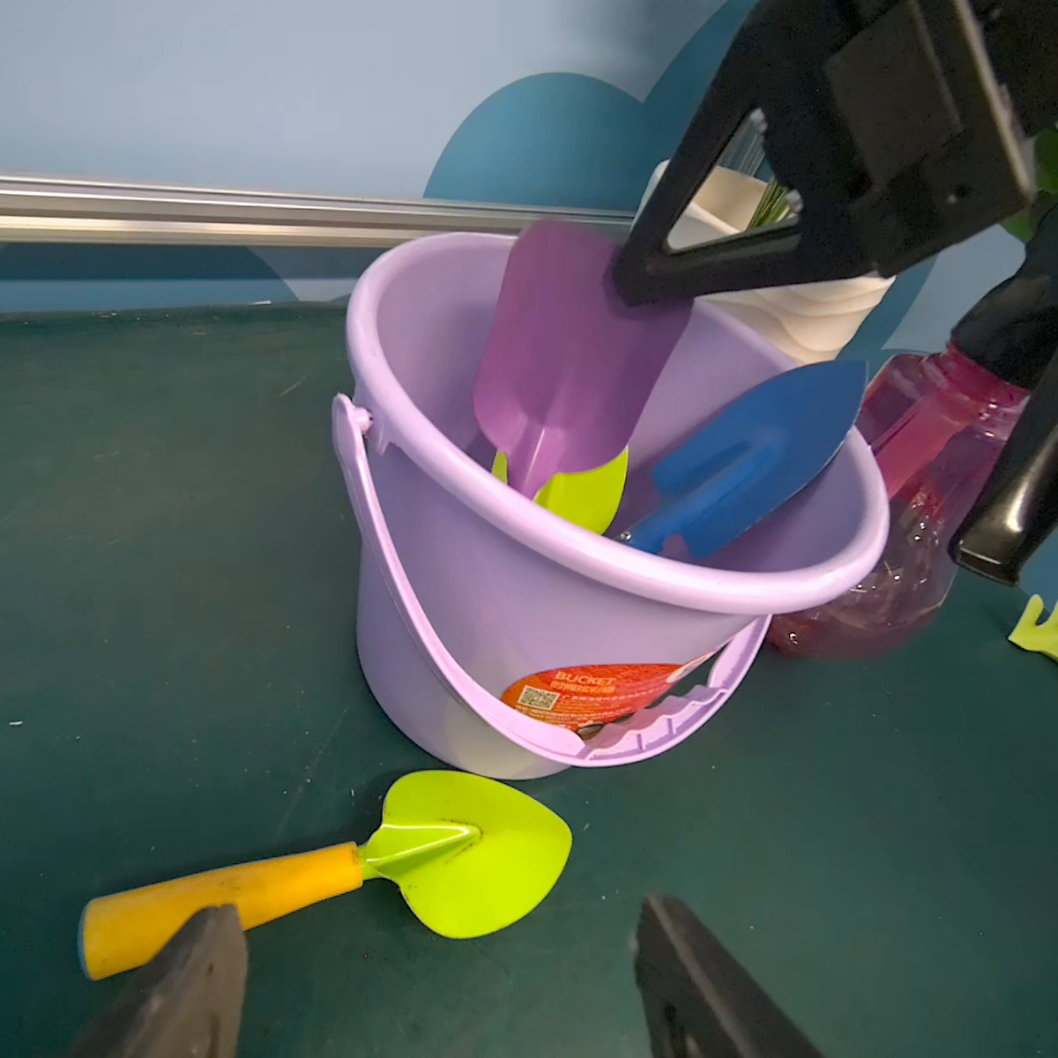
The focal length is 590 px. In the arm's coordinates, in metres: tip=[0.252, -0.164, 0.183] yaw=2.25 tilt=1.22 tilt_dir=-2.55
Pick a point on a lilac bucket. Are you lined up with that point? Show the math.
Lilac bucket: at (450, 623)
Spot straight below the gripper: (330, 1043)
Gap right in the picture: about 0.017 m
Gap up in the picture: about 0.097 m
Picture right, in the arm's axes = (cos(yaw), sin(yaw)) = (cos(2.25), sin(2.25)) = (-0.628, 0.778)
Picture up, in the arm's axes = (-sin(yaw), cos(yaw)) = (-0.778, -0.628)
Move = gap right * picture right + gap up * picture up = 0.017 * (-0.628, 0.778) + 0.097 * (-0.778, -0.628) = (-0.086, -0.048) m
Goal = tip + move = (0.252, -0.164) + (-0.086, -0.048) = (0.166, -0.212) m
Length of the move = sqrt((-0.086)^2 + (-0.048)^2) = 0.098 m
Lined up (within 0.02 m)? 0.098 >= 0.02, so no
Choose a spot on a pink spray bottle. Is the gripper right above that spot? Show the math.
Pink spray bottle: at (927, 460)
Spot straight below the gripper: (330, 1043)
Gap right in the picture: about 0.266 m
Gap up in the picture: about 0.220 m
Picture right, in the arm's axes = (cos(yaw), sin(yaw)) = (cos(2.25), sin(2.25)) = (-0.628, 0.778)
Picture up, in the arm's axes = (-sin(yaw), cos(yaw)) = (-0.778, -0.628)
Move = gap right * picture right + gap up * picture up = 0.266 * (-0.628, 0.778) + 0.220 * (-0.778, -0.628) = (-0.338, 0.069) m
Goal = tip + move = (0.252, -0.164) + (-0.338, 0.069) = (-0.086, -0.095) m
Length of the move = sqrt((-0.338)^2 + 0.069^2) = 0.345 m
Lined up (within 0.02 m)? 0.345 >= 0.02, so no
